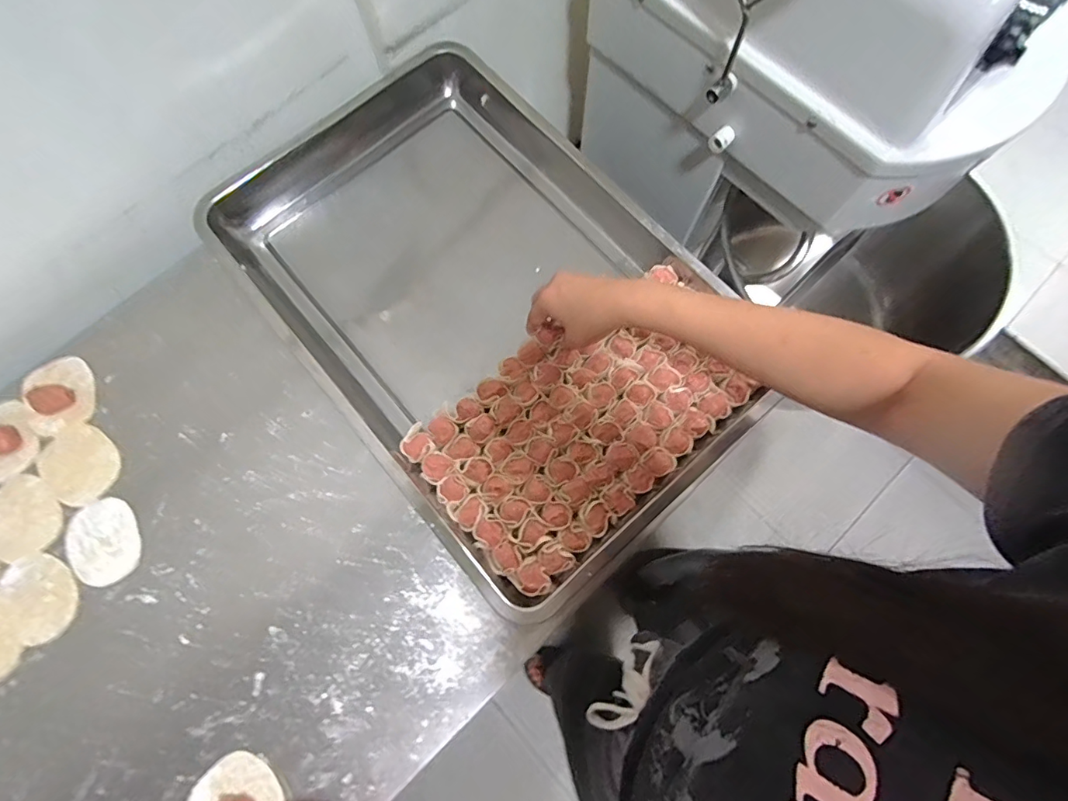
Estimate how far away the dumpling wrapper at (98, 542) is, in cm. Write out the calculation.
Endpoints: (103, 498), (102, 588)
True size ≈ 9.3 cm
Size in the image = sqrt((103 - 102)^2 + (588 - 498)^2) = 90 px
Focal length ≈ 490 px
Depth = focal length * true size / size in the image = 490 * 9.3 / 90 = 50.6 cm
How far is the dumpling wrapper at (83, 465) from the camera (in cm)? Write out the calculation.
Endpoints: (51, 492), (110, 439)
True size ≈ 8.5 cm
Size in the image = sqrt((110 - 51)^2 + (492 - 439)^2) = 79 px
Depth = focal length * true size / size in the image = 490 * 8.5 / 79 = 52.7 cm
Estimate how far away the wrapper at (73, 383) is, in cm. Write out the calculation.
Endpoints: (23, 403), (94, 374)
True size ≈ 8.5 cm
Size in the image = sqrt((94 - 23)^2 + (403 - 374)^2) = 77 px
Depth = focal length * true size / size in the image = 490 * 8.5 / 77 = 54.1 cm
